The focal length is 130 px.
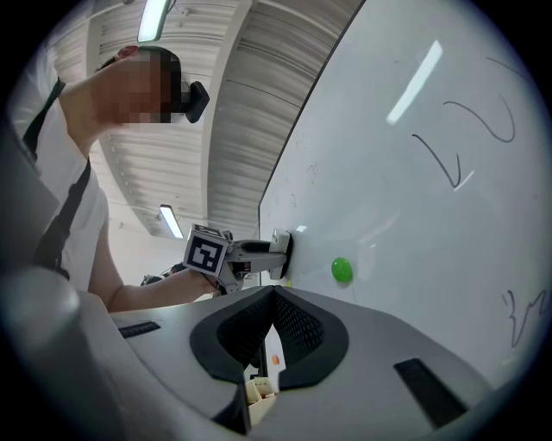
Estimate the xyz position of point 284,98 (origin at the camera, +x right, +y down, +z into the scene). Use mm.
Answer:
(76, -1309, 1106)

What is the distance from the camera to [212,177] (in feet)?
5.993

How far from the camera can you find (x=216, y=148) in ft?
4.843

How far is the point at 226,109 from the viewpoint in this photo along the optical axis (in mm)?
1114

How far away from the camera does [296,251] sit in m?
0.265

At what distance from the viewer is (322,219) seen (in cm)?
20.3

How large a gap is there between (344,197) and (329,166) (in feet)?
0.219

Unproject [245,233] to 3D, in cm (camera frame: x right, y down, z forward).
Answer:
(-85.8, 38.6, 345.1)

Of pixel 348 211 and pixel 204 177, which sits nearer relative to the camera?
pixel 348 211

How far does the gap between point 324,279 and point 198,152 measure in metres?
1.928

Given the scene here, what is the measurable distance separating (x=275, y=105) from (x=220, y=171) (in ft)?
3.834

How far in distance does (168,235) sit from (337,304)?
3.940 meters

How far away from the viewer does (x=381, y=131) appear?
109mm

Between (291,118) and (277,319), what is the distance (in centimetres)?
176.9

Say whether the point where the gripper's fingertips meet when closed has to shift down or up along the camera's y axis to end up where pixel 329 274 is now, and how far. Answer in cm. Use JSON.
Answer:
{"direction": "down", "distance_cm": 2.4}

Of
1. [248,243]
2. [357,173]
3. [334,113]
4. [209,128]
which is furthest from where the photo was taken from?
[209,128]

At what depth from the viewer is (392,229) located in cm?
9.9

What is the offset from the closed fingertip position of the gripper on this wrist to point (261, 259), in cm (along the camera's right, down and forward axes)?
(-2.2, 2.2, 13.0)

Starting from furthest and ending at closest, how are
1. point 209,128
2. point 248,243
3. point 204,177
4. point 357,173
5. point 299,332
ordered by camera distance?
point 204,177
point 209,128
point 248,243
point 357,173
point 299,332

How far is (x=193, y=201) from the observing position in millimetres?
2160

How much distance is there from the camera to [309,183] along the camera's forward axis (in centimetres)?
25.3

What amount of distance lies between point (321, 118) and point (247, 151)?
5.277 feet

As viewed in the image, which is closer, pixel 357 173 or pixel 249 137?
pixel 357 173

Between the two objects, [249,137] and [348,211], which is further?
[249,137]

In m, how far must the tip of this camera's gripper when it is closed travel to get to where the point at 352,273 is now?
0.099

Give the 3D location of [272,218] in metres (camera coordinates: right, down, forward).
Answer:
(-0.017, -0.004, 0.452)

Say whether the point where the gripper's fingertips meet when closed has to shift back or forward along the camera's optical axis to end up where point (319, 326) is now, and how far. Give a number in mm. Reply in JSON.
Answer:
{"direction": "back", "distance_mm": 52}
